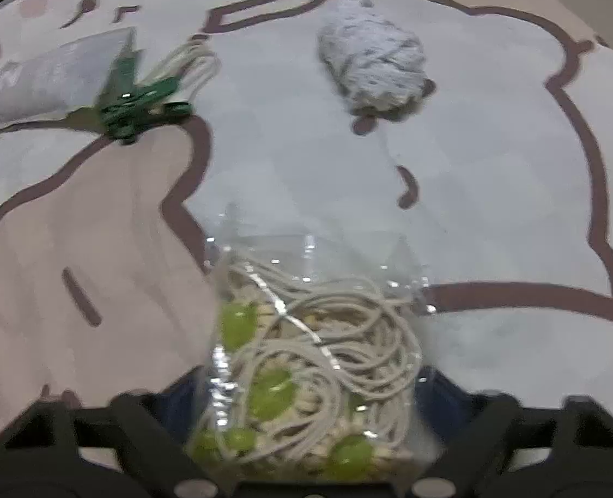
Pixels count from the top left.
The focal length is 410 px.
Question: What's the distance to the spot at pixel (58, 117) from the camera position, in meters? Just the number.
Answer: 0.210

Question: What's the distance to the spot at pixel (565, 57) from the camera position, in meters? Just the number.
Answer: 0.210

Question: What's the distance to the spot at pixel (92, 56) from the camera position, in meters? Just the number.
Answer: 0.213

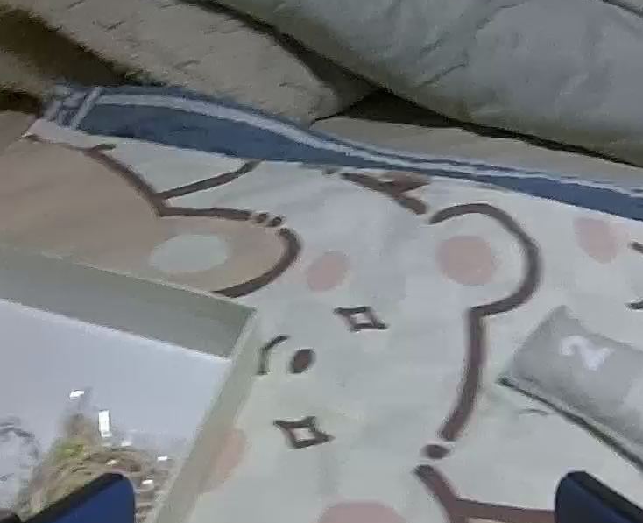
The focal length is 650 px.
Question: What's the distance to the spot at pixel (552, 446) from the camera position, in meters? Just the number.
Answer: 0.347

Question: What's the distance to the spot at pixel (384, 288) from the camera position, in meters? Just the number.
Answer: 0.468

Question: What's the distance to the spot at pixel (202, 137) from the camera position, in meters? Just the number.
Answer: 0.622

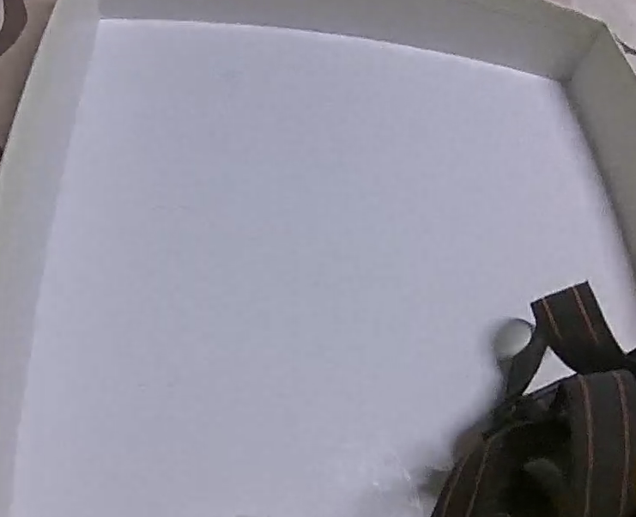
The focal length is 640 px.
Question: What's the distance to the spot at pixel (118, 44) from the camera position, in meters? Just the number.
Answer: 0.296

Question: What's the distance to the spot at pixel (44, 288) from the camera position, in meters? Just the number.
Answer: 0.217

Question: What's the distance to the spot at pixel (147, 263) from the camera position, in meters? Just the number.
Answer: 0.231

